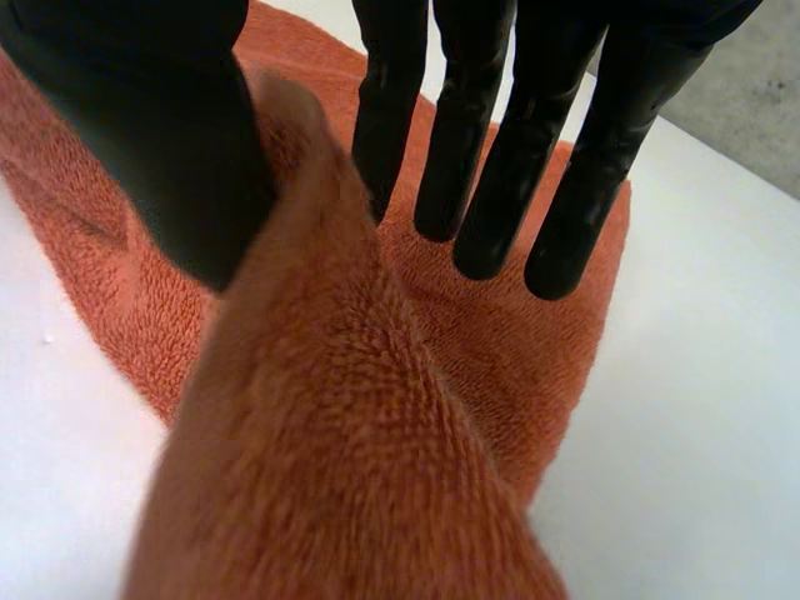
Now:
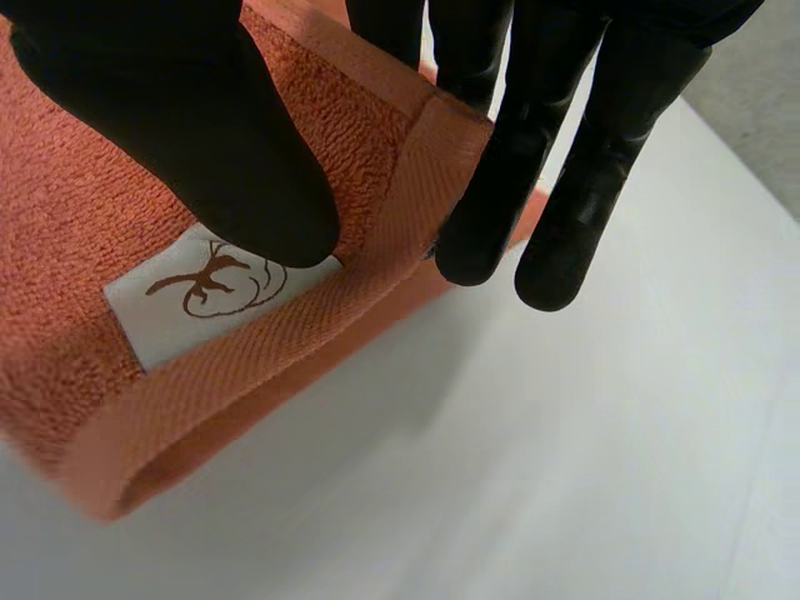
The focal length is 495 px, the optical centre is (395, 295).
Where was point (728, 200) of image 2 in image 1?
out of view
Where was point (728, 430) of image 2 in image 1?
out of view
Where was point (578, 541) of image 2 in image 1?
out of view
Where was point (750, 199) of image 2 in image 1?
out of view
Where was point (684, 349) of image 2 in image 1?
out of view
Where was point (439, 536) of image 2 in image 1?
out of view
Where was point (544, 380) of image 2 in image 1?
out of view
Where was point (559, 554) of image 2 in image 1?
out of view
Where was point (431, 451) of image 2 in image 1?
out of view
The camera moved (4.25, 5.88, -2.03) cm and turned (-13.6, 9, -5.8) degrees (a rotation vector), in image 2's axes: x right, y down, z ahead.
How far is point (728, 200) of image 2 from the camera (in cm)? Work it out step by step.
Match in image 1: out of view, so can't triangulate
Estimated depth: about 48.8 cm
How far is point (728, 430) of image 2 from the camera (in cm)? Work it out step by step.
Match in image 1: out of view, so can't triangulate
Estimated depth: about 33.8 cm
